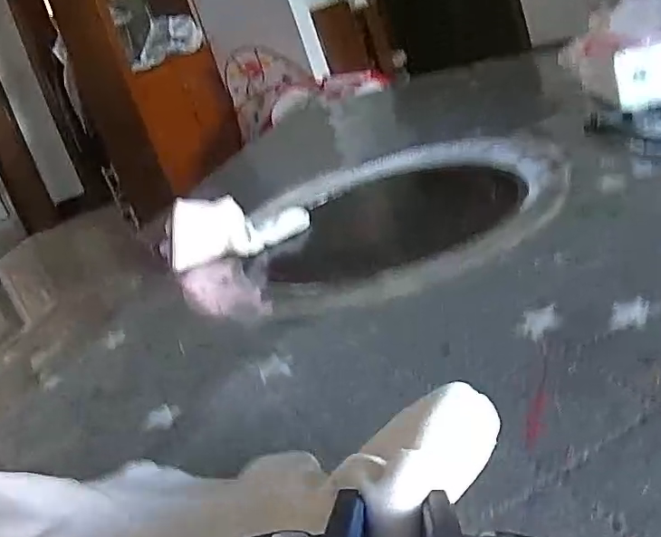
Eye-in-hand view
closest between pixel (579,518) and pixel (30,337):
Pixel (579,518).
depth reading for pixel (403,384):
31 centimetres.
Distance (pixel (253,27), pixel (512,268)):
376 centimetres.
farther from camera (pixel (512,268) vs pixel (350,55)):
Pixel (350,55).
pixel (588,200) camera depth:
43 centimetres.
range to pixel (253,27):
381 centimetres.
